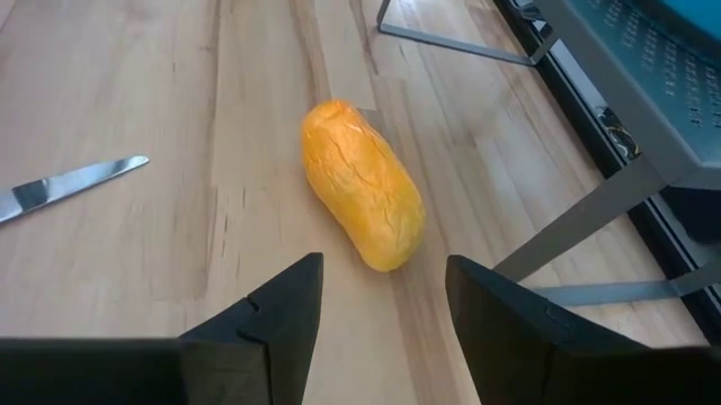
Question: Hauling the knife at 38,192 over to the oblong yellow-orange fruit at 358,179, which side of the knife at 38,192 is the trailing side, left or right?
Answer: Left.

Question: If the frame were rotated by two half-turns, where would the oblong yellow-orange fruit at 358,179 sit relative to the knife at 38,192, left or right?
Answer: Right.

